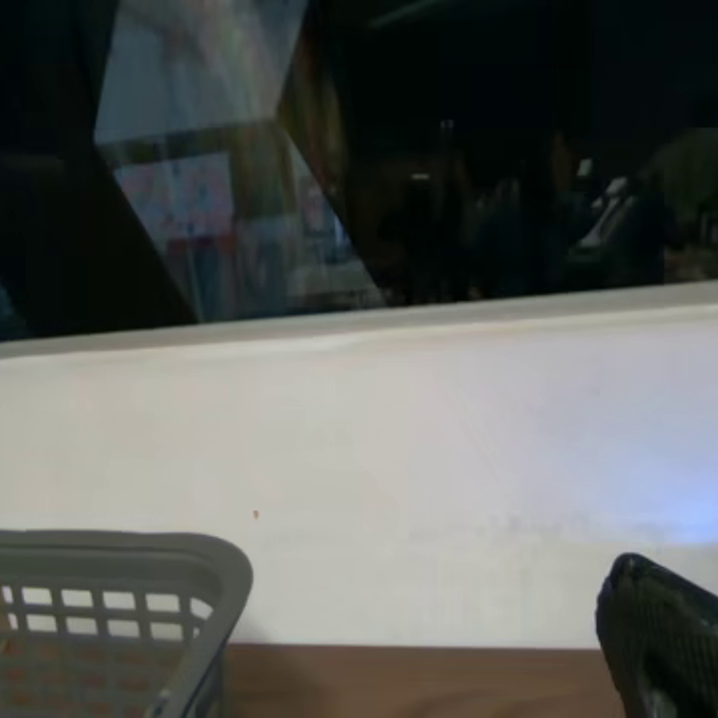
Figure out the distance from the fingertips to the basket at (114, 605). 17.0 in
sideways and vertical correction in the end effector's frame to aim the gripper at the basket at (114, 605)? left by 5.0 in and down by 11.9 in
